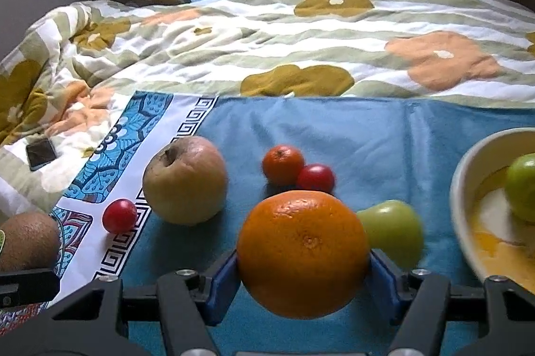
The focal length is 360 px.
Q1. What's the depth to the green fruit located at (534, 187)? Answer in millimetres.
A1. 217 mm

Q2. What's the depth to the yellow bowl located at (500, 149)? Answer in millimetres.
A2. 272 mm

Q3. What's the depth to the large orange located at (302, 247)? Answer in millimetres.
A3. 118 mm

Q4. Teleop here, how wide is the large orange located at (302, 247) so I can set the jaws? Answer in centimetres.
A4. 4.8 cm

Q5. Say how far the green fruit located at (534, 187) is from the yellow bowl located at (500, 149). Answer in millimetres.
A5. 64 mm

